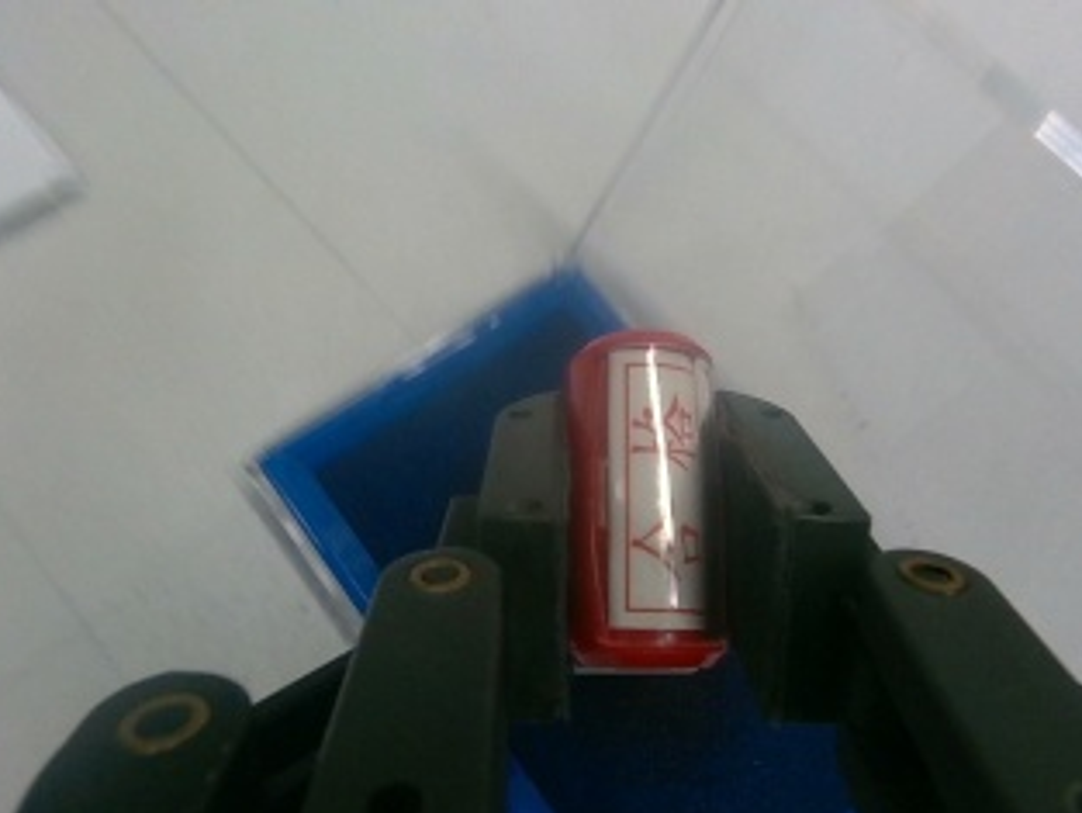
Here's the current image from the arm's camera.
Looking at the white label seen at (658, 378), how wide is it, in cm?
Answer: 1.1
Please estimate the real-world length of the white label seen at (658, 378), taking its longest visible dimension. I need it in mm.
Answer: 33
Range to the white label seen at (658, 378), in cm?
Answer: 9.3
